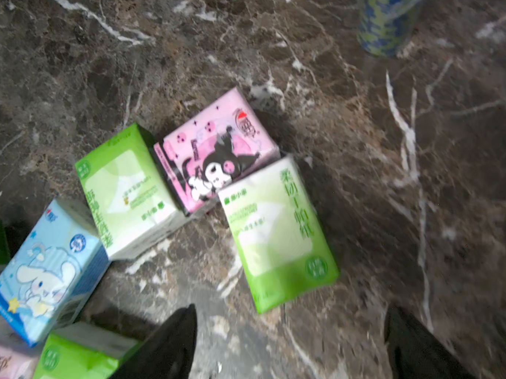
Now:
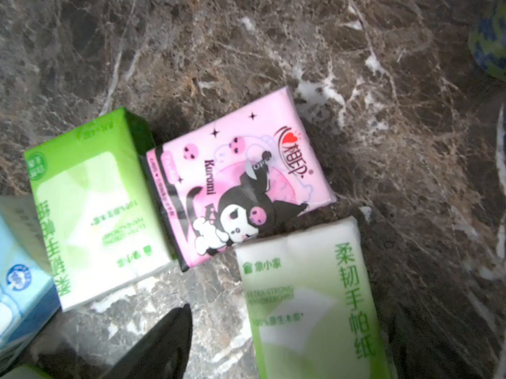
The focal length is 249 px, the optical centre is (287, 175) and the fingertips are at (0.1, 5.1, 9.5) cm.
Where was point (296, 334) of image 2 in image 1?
[262, 232]
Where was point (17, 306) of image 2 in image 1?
[78, 263]
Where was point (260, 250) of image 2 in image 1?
[233, 188]
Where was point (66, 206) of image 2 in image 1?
[105, 190]
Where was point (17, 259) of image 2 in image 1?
[76, 231]
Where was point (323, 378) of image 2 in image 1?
[282, 255]
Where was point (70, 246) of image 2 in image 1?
[110, 214]
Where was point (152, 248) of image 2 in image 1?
[164, 203]
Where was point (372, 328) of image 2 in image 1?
[310, 217]
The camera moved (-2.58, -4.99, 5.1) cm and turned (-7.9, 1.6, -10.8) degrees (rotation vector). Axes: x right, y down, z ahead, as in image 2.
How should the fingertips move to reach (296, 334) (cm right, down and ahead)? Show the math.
Match in image 1: (262, 232)
Lens distortion: small
Without the rotation = (262, 232) rotated by (7.9, -1.6, 10.8) degrees = (249, 191)
Shift in y = 191 - 334 = -143 px
Pixels from centre = 191 - 175 = 16 px
Depth = (focal length × move down - pixels from centre × move ahead) / shift = (249 × (-4.99) - 16 × 5.1) / (-143) = (-1242.51 - 81.6) / (-143) = -1324.11 / (-143) = 9.3 cm
Right of the camera ≈ 0.3 cm
Down from the camera ≈ 5.5 cm
From the fingertips = (right, down, depth) - fingertips = (0.3, 5.5, 9.3) - (0.1, 5.1, 9.5) = (0.2, 0.4, -0.2) cm
Between the fingers? yes
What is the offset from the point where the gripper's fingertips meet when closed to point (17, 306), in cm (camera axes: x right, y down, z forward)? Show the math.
Match in image 1: (78, 263)
Lens distortion: small
Without the rotation = (78, 263) rotated by (7.9, -1.6, 10.8) degrees = (62, 187)
Shift in y = 187 - 306 = -119 px
Pixels from centre = 187 - 175 = 12 px
Depth = (focal length × move down - pixels from centre × move ahead) / shift = (249 × (-4.99) - 12 × 5.1) / (-119) = (-1242.51 - 61.2) / (-119) = -1303.71 / (-119) = 11.0 cm
Right of the camera ≈ -12.0 cm
Down from the camera ≈ 5.4 cm
From the fingertips = (right, down, depth) - fingertips = (-12.0, 5.4, 11.0) - (0.1, 5.1, 9.5) = (-12.1, 0.3, 1.5) cm
Between the fingers? no
